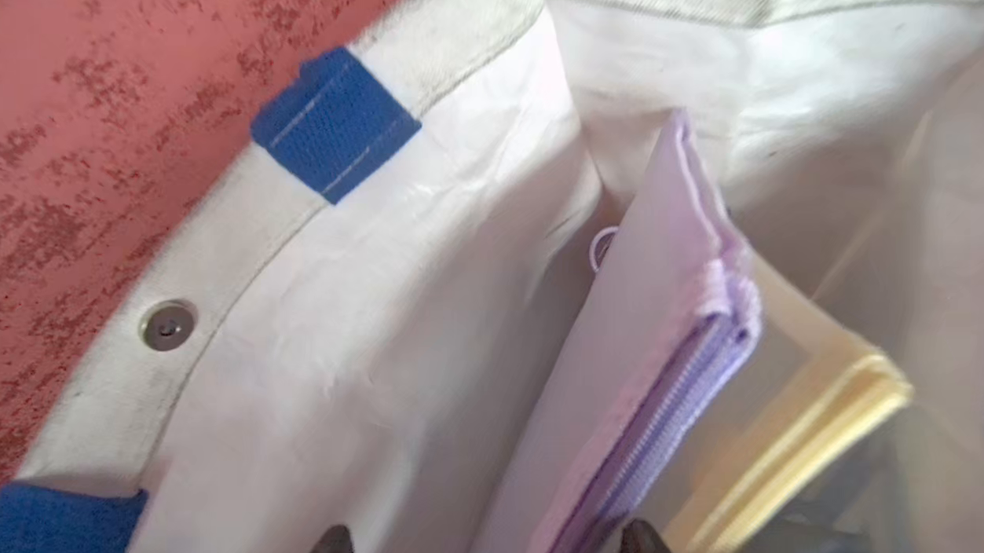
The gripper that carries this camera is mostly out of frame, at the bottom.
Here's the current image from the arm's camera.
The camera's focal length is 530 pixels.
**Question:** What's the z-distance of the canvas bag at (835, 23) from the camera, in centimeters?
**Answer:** The canvas bag sits about 13.6 centimeters away.

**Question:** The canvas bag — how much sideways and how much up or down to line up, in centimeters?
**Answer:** Move 9.0 centimeters right and 7.5 centimeters up.

